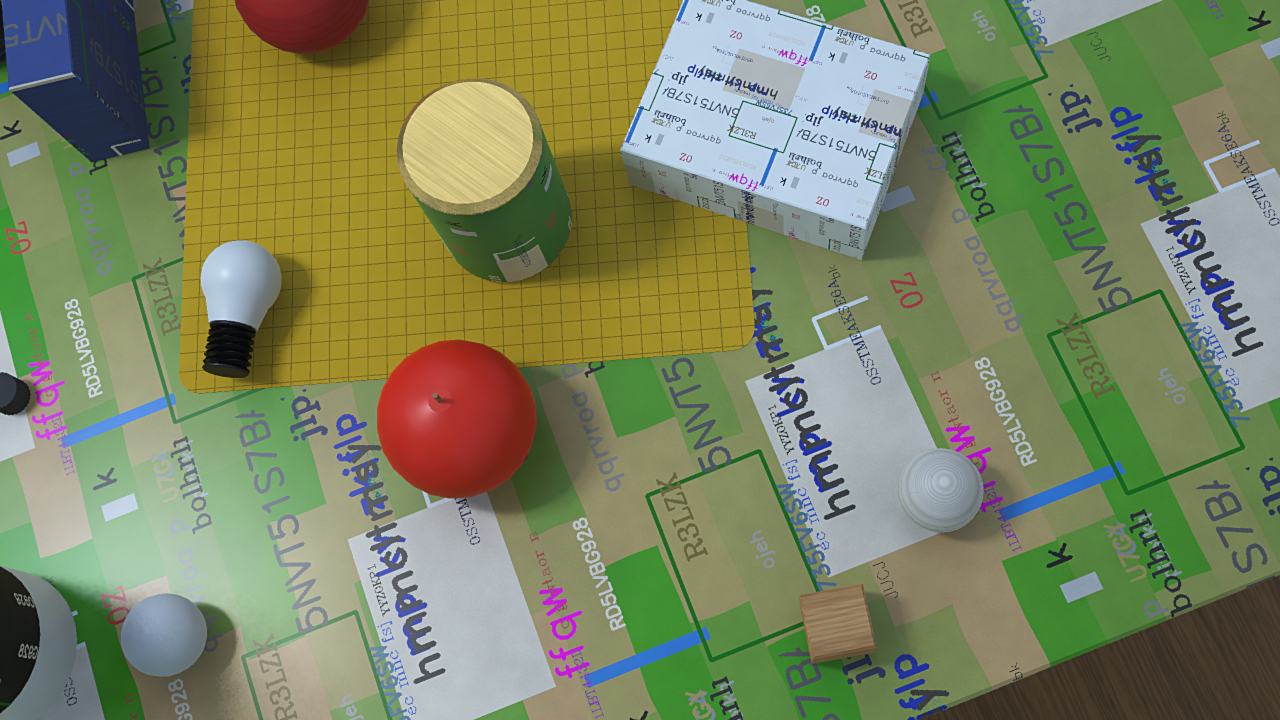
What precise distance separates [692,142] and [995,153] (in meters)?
0.17

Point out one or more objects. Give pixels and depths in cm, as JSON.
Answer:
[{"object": "ball", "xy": [163, 635], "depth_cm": 73.2}, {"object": "block", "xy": [837, 623], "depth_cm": 70.9}]

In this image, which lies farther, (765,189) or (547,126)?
(547,126)

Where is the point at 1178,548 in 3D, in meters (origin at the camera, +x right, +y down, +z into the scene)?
(0.275, 0.096, 0.734)

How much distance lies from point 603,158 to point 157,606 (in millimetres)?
343

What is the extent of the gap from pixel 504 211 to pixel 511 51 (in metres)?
0.17

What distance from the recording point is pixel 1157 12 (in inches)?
32.16

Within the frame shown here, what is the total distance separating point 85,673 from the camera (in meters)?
0.77

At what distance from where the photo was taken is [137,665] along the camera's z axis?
0.74 meters

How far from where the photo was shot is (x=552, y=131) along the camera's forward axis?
833 millimetres

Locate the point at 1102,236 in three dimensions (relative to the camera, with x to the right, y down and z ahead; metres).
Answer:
(0.252, -0.067, 0.784)

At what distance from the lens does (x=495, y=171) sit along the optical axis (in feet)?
2.33

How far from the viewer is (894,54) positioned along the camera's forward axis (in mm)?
773

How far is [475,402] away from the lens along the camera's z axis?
2.348 ft

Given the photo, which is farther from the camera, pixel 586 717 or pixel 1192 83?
pixel 1192 83

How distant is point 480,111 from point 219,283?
0.597 ft

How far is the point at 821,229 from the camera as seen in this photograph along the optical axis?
2.531ft
